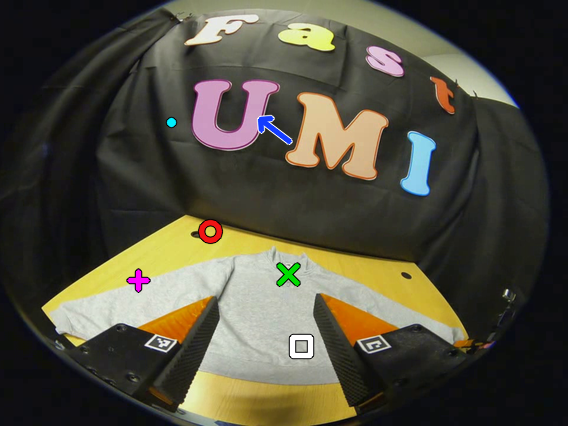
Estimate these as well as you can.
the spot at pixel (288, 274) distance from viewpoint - 51 cm.
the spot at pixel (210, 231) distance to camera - 65 cm.
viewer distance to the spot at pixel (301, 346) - 28 cm.
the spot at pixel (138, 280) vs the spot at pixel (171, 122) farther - The spot at pixel (171, 122).
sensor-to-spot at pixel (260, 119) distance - 54 cm.
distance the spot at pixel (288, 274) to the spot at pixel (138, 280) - 40 cm.
